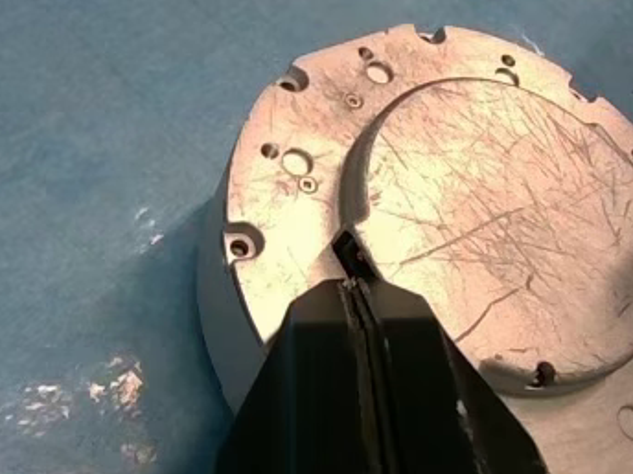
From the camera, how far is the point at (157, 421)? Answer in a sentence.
The estimated depth of the point at (157, 421) from the camera is 5 inches.
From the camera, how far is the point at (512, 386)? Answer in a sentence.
The estimated depth of the point at (512, 386) from the camera is 4 inches.
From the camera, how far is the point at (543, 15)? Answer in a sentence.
The estimated depth of the point at (543, 15) from the camera is 10 inches.
